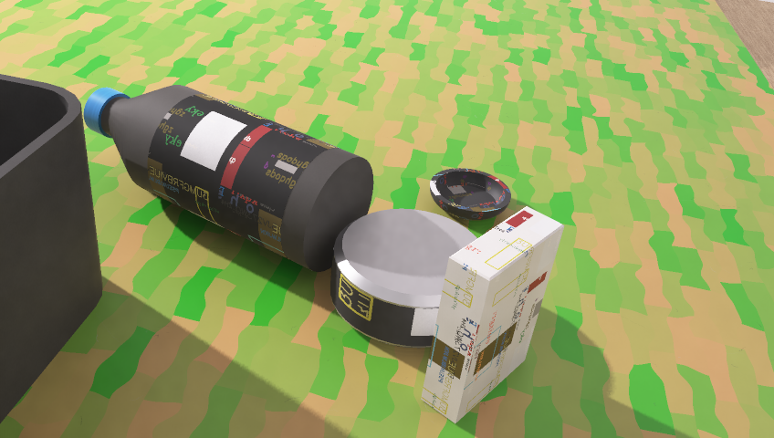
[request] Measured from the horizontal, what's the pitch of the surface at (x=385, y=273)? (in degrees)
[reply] 0
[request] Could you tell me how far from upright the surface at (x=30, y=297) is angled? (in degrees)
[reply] 0
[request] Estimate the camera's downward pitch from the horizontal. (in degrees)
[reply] 34
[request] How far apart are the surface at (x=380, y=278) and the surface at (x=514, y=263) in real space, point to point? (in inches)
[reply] 3
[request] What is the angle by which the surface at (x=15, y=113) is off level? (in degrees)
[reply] 90
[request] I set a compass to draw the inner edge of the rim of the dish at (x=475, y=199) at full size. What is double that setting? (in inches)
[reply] 2
